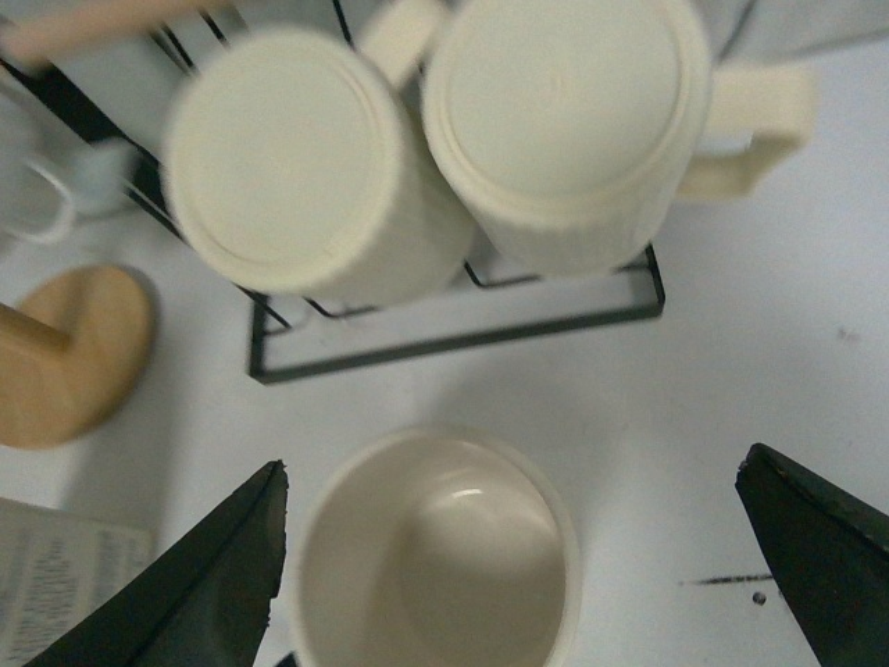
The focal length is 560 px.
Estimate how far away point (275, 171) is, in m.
0.153
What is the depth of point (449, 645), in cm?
23.7
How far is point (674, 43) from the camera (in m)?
0.136
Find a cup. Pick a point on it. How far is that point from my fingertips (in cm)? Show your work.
Where the fingertips would meet: pixel (488, 464), depth ≈ 10.0 cm
Cup: pixel (439, 552), depth ≈ 25.5 cm
Forward = object depth − fingertip depth = 25.5 − 10.0 = 15.5 cm
Right of the fingertips ≈ -1.1 cm
Down from the fingertips ≈ 7.6 cm
Straight-line distance = √(forward² + right² + down²) = √(15.5² + (-1.1)² + 7.6²) = 17.3 cm
